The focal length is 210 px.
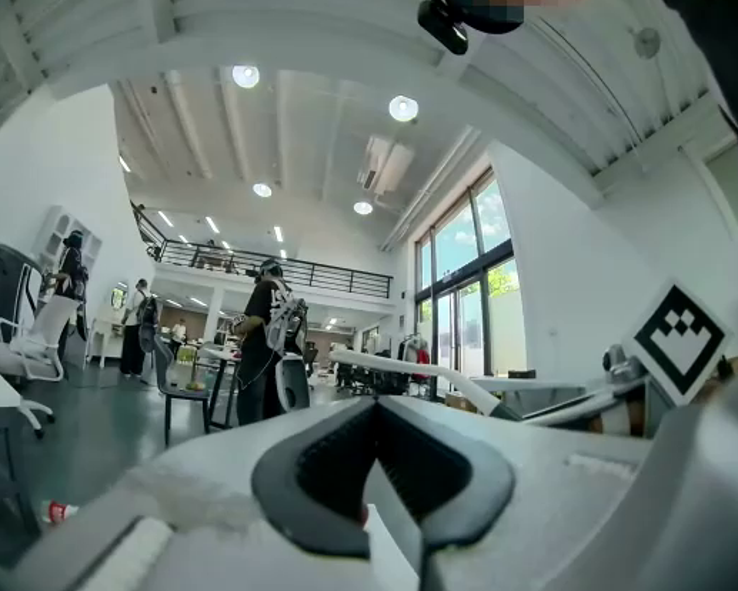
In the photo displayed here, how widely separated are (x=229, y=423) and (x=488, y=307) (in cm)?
373.1

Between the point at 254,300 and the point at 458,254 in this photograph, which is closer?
the point at 254,300

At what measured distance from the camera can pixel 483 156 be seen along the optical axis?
3.179 m

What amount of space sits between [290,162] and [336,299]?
4.121 meters

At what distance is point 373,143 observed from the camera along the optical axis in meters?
3.781

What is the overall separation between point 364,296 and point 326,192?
3.415 metres

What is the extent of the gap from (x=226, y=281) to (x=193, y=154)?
396.8 cm

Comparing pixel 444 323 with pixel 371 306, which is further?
pixel 371 306

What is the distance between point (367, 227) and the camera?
6841 mm

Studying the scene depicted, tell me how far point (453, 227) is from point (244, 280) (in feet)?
18.297

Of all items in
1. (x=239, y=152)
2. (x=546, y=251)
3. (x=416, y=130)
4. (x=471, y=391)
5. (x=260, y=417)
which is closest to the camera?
(x=471, y=391)

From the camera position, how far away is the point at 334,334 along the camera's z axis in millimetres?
7721

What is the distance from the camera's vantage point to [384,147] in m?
3.845

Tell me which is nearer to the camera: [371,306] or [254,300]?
[254,300]

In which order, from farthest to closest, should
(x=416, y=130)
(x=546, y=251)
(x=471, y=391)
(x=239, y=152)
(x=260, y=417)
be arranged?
(x=239, y=152), (x=416, y=130), (x=546, y=251), (x=260, y=417), (x=471, y=391)

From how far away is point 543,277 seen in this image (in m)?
2.088

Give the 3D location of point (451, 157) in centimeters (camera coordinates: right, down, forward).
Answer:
(163.9, -270.2, 360.8)

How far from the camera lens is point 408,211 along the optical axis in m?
5.115

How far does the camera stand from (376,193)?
16.953ft

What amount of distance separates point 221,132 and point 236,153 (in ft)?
2.334

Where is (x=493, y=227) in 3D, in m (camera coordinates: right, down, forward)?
(2.182, -1.175, 3.355)

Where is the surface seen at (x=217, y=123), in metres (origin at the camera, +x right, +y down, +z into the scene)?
(-3.830, -4.310, 3.798)

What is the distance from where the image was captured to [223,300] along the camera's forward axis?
5.642 m
